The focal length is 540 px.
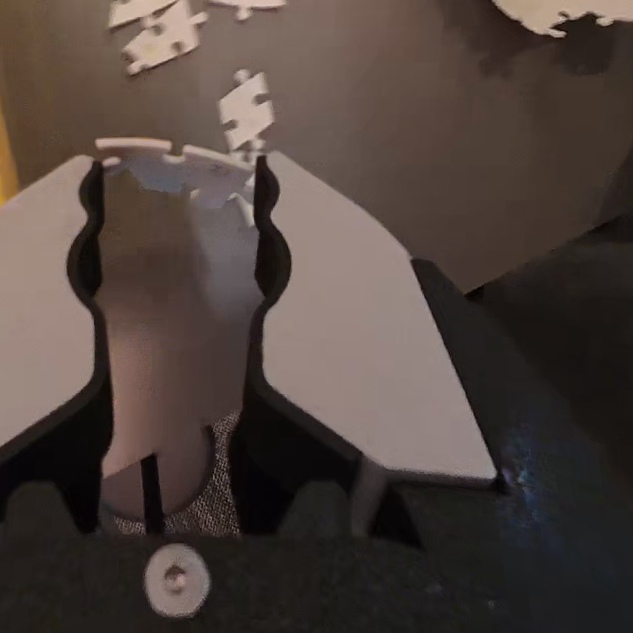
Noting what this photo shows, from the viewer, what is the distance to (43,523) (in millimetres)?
57

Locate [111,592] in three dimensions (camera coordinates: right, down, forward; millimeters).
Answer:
(-19, 24, 51)

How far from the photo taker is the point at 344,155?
0.972 ft

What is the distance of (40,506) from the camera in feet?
0.19

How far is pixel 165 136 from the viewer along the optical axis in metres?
0.26

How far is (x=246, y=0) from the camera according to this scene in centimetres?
25.3

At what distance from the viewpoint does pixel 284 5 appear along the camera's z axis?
26.3cm

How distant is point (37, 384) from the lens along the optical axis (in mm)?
68

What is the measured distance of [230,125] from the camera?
27.1 centimetres

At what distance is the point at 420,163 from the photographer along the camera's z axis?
312 mm
